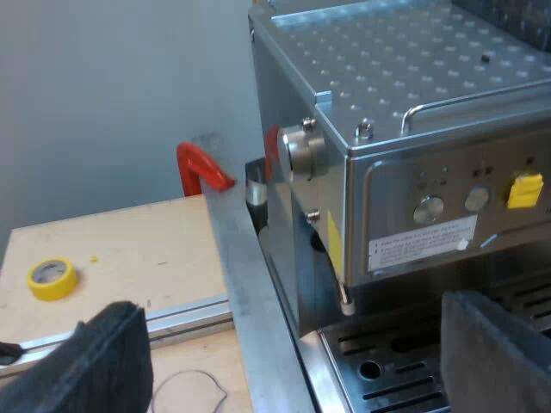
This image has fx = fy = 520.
Compare the depth of the yellow tag at column 524, row 189 and the red clamp at column 202, row 168. Which is farther?

the red clamp

Compare the depth of the boxy brushed-steel espresso machine at column 405, row 112 and the white sticker at column 422, row 243. Which is farther?

the white sticker

Compare the depth of the round steel knob at column 300, row 148 and the slotted metal drip tray at column 387, row 379. Which is farther?

the slotted metal drip tray

